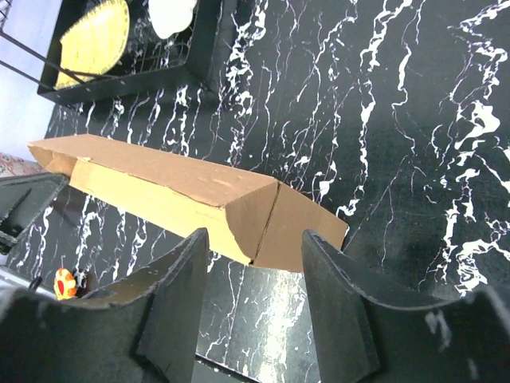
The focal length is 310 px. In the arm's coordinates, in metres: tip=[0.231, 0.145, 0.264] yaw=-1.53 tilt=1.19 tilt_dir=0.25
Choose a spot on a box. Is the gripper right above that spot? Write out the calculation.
Box: at (256, 217)
Spot straight below the gripper: (354, 262)
Offset right in the picture ≈ -0.017 m
Offset up in the picture ≈ 0.017 m
Picture right, in the arm's axes = (cos(yaw), sin(yaw)) = (cos(-1.53), sin(-1.53)) = (0.041, -0.999)
Picture up, in the arm's axes = (-sin(yaw), cos(yaw)) = (0.999, 0.041)
Move = offset right * picture right + offset up * picture up = -0.017 * (0.041, -0.999) + 0.017 * (0.999, 0.041) = (0.016, 0.018) m
New position = tip + move = (0.231, 0.145) + (0.016, 0.018) = (0.247, 0.163) m
Distance to move = sqrt(0.016^2 + 0.018^2) = 0.024 m
Lined up (within 0.02 m)? 0.024 >= 0.02, so no
